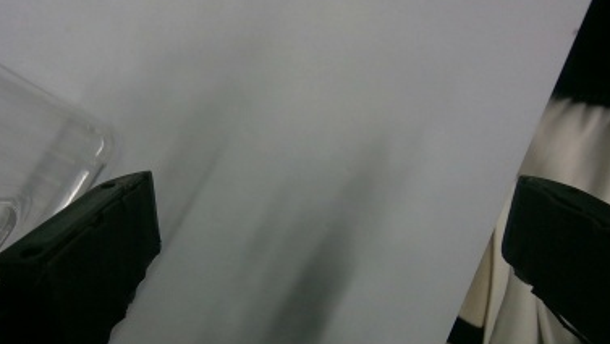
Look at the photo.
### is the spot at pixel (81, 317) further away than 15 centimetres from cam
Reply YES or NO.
NO.

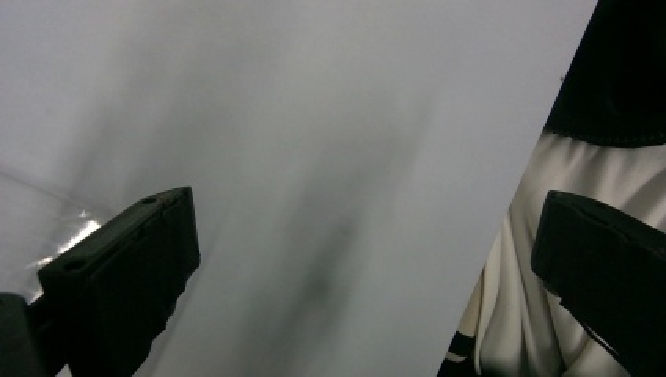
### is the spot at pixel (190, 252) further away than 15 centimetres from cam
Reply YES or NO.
NO.

